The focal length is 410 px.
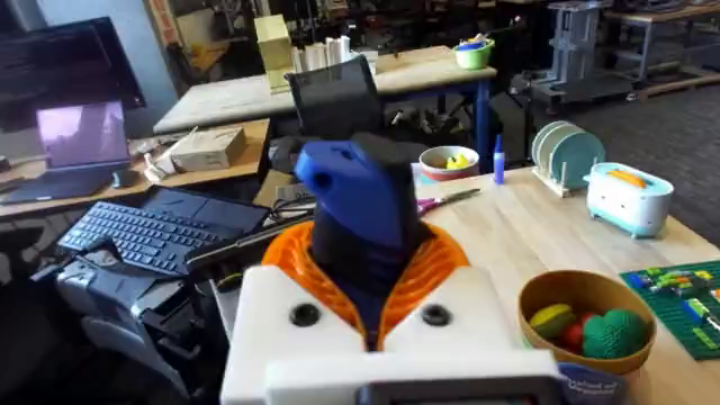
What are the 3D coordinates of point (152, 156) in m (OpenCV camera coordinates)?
(-1.021, -0.194, 1.979)

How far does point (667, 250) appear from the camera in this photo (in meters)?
0.693

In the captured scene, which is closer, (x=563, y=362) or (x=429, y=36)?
(x=563, y=362)

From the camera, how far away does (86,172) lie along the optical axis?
197.3 centimetres

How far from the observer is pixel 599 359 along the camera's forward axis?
45.1 centimetres

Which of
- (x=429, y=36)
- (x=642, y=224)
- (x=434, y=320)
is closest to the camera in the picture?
(x=434, y=320)

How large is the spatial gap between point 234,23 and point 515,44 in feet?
9.360

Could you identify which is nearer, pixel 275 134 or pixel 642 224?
pixel 642 224

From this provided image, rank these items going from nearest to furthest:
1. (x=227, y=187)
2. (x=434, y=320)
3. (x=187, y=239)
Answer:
(x=434, y=320) < (x=187, y=239) < (x=227, y=187)

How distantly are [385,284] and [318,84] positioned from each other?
7.336 ft

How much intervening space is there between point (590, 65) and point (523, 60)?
59.4cm

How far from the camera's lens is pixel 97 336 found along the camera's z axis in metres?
0.537

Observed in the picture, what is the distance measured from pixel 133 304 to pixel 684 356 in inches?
25.54

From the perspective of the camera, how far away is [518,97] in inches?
146.66

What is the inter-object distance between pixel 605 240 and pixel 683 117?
3.463 m

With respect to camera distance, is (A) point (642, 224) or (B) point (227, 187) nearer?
(A) point (642, 224)

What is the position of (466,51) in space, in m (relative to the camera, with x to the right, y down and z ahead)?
(0.592, -0.853, 2.400)

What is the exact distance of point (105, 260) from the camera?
0.512 metres

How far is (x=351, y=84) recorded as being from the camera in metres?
2.284

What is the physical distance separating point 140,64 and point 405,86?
2.092 metres

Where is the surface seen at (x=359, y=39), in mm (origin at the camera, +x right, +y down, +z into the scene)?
(-54, -1601, 4183)

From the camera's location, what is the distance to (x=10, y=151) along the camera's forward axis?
2.281 meters

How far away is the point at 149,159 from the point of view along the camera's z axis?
1.922 m
